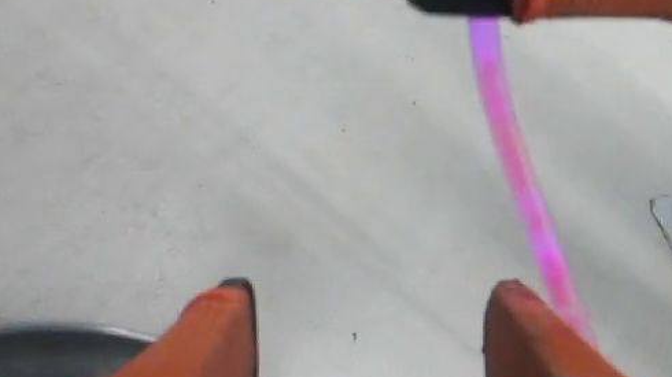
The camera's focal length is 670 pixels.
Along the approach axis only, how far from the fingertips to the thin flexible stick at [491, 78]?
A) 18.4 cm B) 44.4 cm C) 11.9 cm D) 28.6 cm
D
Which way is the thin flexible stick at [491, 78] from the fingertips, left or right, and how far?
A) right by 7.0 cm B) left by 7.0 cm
A
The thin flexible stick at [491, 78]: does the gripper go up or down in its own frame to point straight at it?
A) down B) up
A
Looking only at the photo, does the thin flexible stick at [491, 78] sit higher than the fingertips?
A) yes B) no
A
